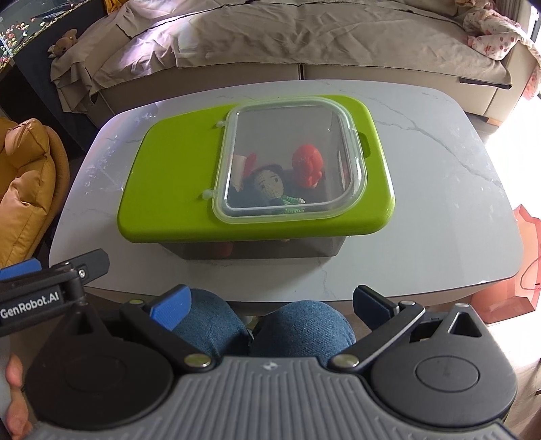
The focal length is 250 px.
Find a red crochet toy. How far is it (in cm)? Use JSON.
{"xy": [307, 166], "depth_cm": 30.4}
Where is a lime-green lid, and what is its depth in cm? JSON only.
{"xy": [176, 176], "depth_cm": 33.1}
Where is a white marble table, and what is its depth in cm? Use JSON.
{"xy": [440, 203], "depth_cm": 42.7}
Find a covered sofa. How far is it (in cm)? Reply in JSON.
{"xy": [304, 41], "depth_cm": 81.6}
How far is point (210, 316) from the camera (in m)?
0.321
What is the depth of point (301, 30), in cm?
79.2
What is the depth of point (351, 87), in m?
0.604
